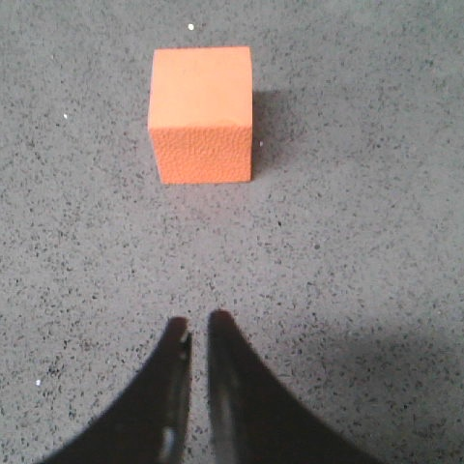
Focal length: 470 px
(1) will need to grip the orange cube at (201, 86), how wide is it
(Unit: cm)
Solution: 5.8 cm
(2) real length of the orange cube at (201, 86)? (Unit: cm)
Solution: 8.3 cm
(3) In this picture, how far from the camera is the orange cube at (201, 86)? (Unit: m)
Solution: 0.280 m
